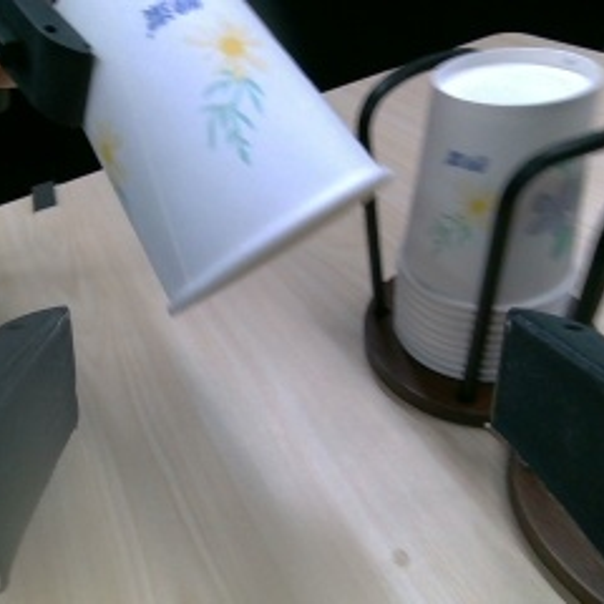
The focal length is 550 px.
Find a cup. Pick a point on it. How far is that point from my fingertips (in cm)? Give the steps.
Where the fingertips would meet: pixel (279, 333), depth ≈ 11.2 cm
Cup: pixel (235, 159), depth ≈ 12.3 cm
Forward = object depth - fingertip depth = 12.3 - 11.2 = 1.1 cm
Right of the fingertips ≈ -0.9 cm
Down from the fingertips ≈ -3.8 cm
Total distance = √(forward² + right² + down²) = √(1.1² + (-0.9)² + (-3.8)²) = 4.1 cm
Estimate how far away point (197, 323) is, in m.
0.320
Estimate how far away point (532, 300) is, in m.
0.212
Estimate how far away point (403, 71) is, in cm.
22.0
